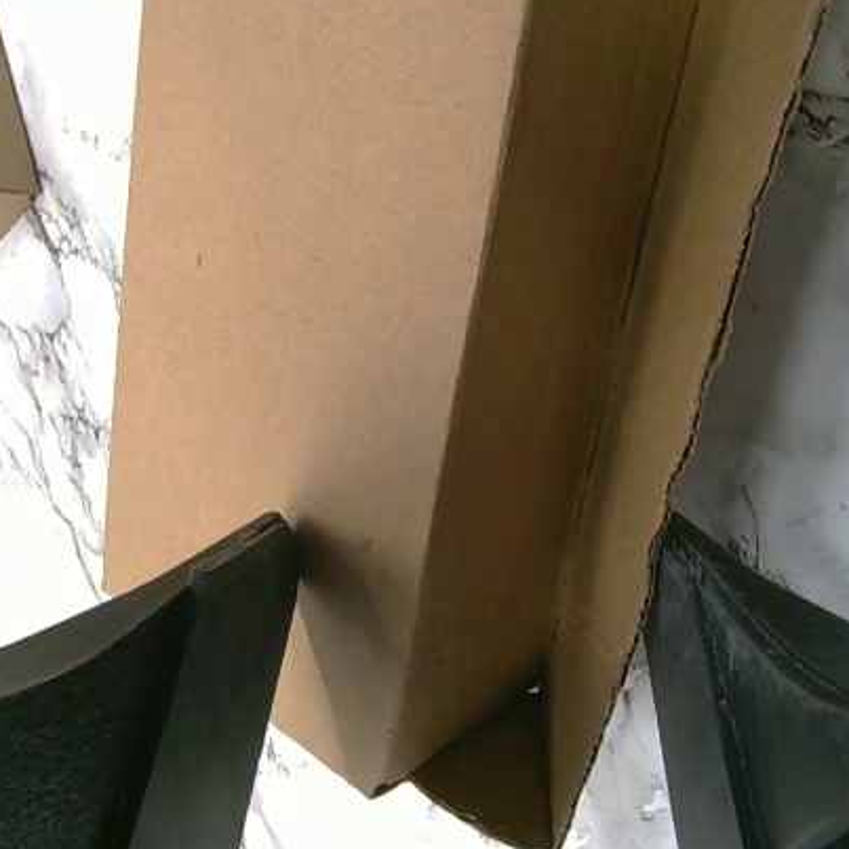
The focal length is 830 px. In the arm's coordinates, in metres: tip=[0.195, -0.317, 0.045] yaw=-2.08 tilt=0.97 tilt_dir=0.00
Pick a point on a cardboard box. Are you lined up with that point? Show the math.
Cardboard box: at (403, 333)
Going straight down, the gripper lands at: (467, 530)
Error right in the picture: about 0.002 m
Error up in the picture: about 0.035 m
Picture right, in the arm's axes = (cos(yaw), sin(yaw)) = (cos(-2.08), sin(-2.08)) = (-0.487, -0.873)
Picture up, in the arm's axes = (-sin(yaw), cos(yaw)) = (0.873, -0.487)
Move = error right * picture right + error up * picture up = 0.002 * (-0.487, -0.873) + 0.035 * (0.873, -0.487) = (0.030, -0.019) m
Target = tip + move = (0.195, -0.317) + (0.030, -0.019) = (0.225, -0.336) m
Length of the move = sqrt(0.030^2 + (-0.019)^2) = 0.036 m
Lined up (within 0.02 m)? 0.036 >= 0.02, so no
